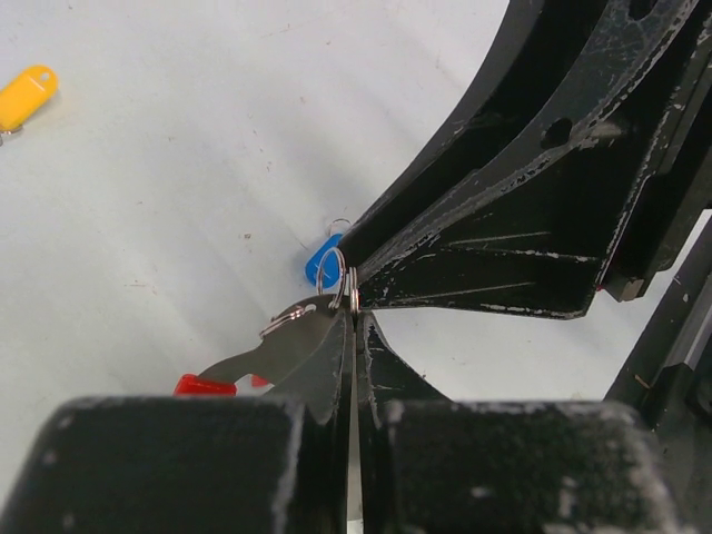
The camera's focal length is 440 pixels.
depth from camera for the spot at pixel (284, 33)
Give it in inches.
Approximately 14.5 in
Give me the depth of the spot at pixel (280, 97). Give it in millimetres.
Approximately 337 mm
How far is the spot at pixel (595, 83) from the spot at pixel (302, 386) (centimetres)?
Approximately 10.4 cm
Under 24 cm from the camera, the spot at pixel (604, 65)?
Yes
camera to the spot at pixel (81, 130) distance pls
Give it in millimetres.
Approximately 271 mm
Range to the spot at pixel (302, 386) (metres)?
Approximately 0.085 m
